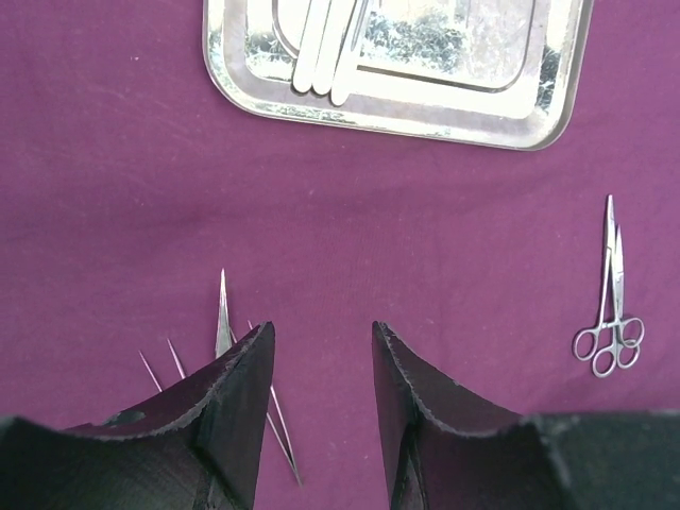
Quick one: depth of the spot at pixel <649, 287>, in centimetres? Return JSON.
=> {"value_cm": 37}
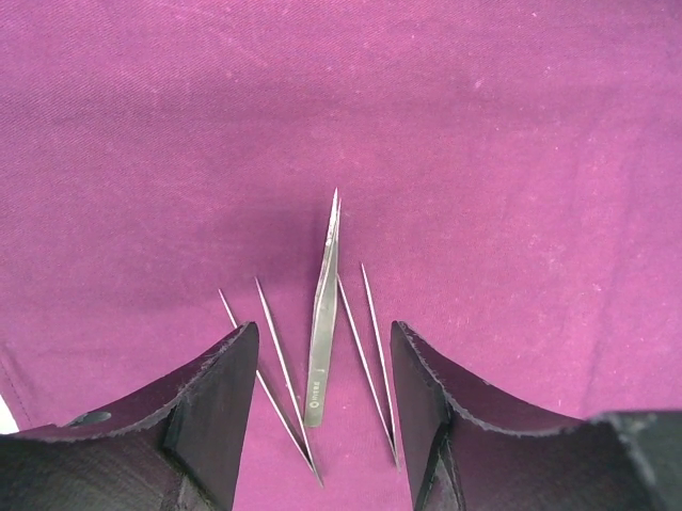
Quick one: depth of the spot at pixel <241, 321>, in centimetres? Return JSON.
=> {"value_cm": 20}
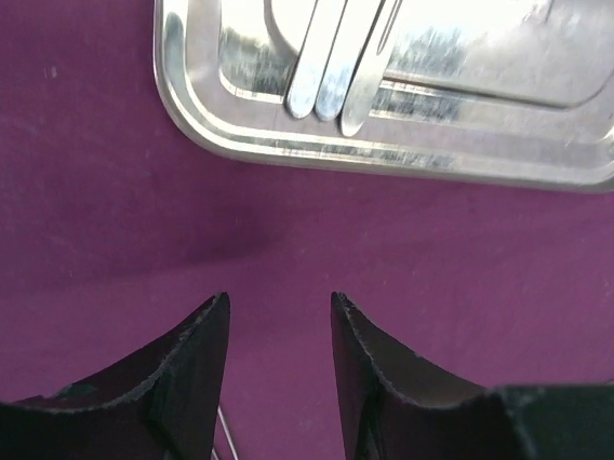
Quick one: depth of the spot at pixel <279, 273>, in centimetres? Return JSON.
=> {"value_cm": 20}
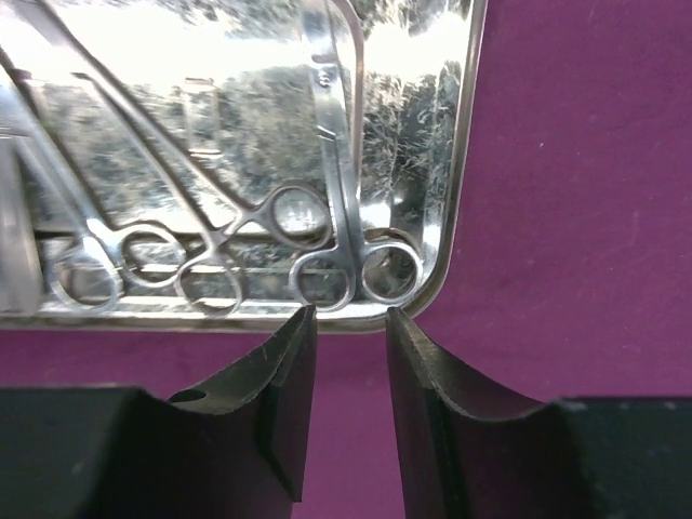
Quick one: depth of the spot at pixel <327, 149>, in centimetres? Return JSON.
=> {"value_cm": 16}
